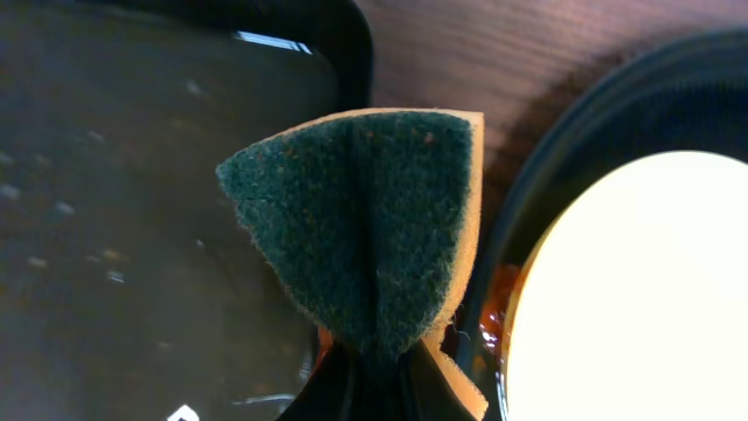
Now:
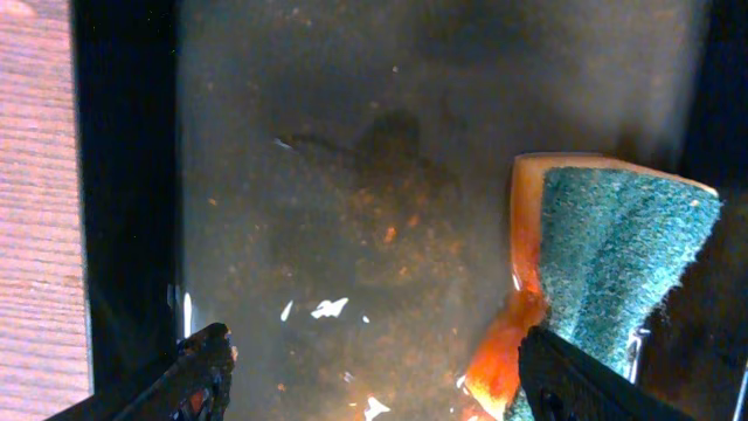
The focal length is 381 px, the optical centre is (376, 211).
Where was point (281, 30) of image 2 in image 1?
out of view
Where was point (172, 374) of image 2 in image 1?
on the gripper
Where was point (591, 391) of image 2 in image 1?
on the gripper
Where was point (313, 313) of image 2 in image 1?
out of view
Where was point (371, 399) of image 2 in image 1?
out of view
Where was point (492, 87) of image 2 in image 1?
[190, 194]
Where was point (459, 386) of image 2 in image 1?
out of view
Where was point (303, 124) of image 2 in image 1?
out of view
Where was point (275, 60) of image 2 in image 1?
out of view
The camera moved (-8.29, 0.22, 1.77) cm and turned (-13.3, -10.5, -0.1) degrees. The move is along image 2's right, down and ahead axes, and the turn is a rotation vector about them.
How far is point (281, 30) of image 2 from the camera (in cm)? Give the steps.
Same point in image 1: out of view, so can't triangulate
Depth: about 12.6 cm
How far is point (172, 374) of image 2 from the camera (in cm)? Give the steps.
Same point in image 1: it moves with the camera, so can't triangulate
Depth: about 7.0 cm
